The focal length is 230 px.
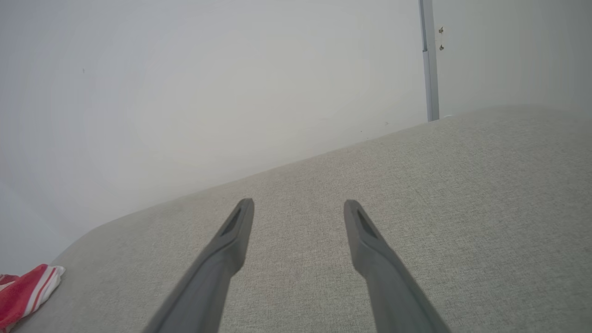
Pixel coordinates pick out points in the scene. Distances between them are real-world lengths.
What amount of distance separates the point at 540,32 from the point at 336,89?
50.2 cm

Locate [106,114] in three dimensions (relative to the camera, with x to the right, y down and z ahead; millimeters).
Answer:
(-475, -128, 566)

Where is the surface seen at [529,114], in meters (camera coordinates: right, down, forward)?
(0.358, -0.077, 0.335)

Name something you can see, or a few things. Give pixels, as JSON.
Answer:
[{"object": "garment", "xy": [25, 291]}]

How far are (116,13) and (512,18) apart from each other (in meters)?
0.87

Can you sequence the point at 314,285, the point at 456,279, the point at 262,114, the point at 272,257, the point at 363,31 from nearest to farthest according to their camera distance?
the point at 456,279 → the point at 314,285 → the point at 272,257 → the point at 363,31 → the point at 262,114

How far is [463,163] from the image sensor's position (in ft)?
0.90

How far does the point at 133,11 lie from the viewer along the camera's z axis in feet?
1.52

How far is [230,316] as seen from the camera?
0.21 meters

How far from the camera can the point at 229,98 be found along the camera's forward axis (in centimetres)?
55.2

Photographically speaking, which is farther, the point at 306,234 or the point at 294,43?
the point at 294,43

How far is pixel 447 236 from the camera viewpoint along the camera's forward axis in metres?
0.20

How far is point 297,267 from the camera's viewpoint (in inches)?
8.88

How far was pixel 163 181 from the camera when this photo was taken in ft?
2.18

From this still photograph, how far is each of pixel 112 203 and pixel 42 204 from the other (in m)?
0.26

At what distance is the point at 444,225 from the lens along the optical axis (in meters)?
0.21

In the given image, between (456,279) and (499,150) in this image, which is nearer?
(456,279)

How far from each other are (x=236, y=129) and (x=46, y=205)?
2.364 feet
